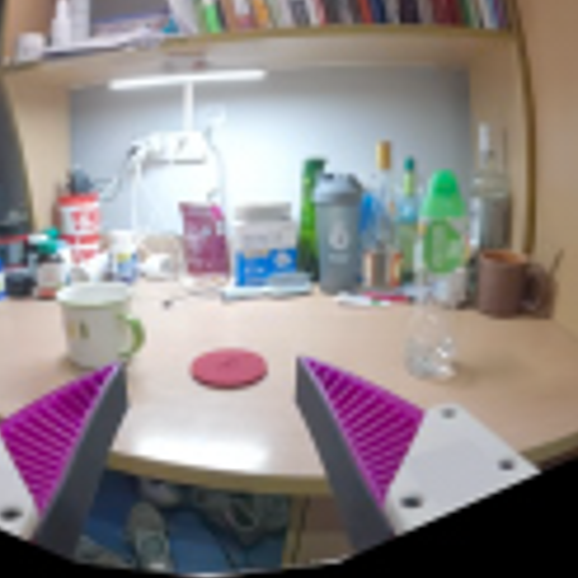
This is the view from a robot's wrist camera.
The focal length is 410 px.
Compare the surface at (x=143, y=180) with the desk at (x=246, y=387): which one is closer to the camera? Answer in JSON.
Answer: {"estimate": "desk at (x=246, y=387)"}
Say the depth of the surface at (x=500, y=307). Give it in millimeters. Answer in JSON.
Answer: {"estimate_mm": 606}
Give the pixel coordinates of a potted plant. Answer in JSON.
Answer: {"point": null}
